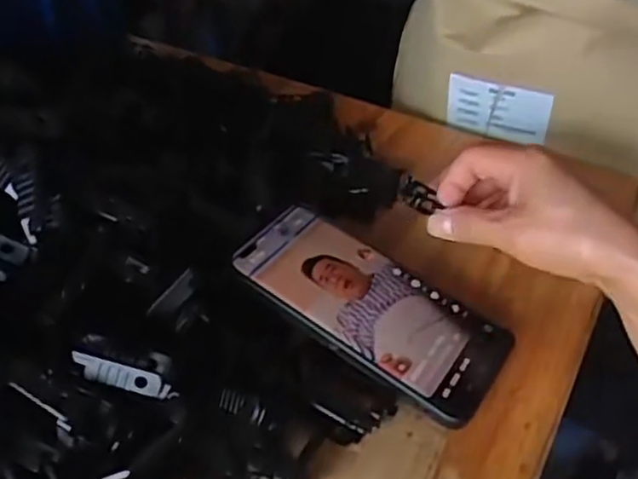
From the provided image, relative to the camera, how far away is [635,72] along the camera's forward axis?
539 mm

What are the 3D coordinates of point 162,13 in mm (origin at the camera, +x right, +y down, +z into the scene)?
(-241, -348, 1039)

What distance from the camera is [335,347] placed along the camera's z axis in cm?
37.5

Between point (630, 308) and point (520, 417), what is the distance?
0.280 ft

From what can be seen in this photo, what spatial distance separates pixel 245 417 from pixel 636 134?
1.475ft

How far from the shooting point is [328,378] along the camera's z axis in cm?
38.4

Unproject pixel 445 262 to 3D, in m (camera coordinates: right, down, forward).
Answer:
(0.088, 0.016, 0.469)

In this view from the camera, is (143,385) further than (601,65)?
No

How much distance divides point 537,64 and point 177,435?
0.451 meters

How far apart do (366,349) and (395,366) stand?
0.018 meters

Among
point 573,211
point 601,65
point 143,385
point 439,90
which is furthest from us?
point 439,90

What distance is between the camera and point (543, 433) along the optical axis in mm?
359

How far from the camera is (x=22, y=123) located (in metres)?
0.325

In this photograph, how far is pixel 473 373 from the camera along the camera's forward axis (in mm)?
373

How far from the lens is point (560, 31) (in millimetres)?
552

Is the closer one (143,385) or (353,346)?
(143,385)

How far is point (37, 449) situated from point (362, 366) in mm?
167

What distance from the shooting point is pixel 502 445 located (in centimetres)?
35.3

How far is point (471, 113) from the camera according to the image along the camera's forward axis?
0.631 metres

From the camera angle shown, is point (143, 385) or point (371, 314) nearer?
point (143, 385)

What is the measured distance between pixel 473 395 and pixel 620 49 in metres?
0.323

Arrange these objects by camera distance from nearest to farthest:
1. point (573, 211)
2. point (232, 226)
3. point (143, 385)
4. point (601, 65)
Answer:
1. point (143, 385)
2. point (573, 211)
3. point (232, 226)
4. point (601, 65)

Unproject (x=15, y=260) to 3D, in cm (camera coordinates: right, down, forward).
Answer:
(-13.6, 0.9, 30.3)
